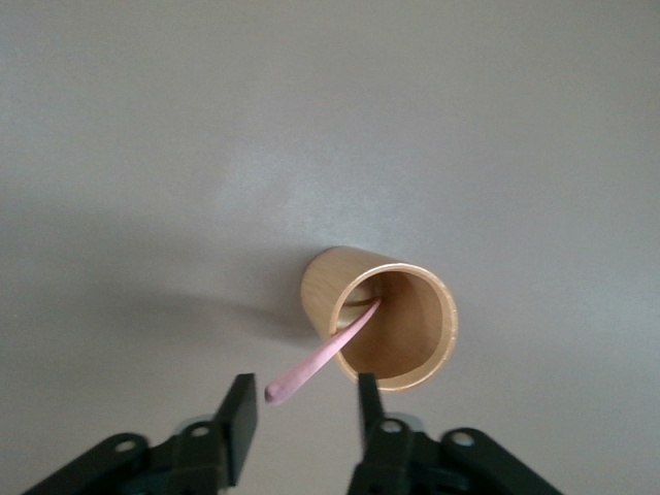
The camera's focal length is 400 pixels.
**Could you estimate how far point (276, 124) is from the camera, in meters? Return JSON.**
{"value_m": 0.329}

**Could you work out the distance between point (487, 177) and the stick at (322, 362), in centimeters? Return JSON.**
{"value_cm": 27.0}

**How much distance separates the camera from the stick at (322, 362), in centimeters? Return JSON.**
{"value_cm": 18.6}

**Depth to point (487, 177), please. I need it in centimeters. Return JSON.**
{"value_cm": 37.5}

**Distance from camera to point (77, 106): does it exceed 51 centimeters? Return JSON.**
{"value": false}

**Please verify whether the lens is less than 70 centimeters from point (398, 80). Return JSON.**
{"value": true}

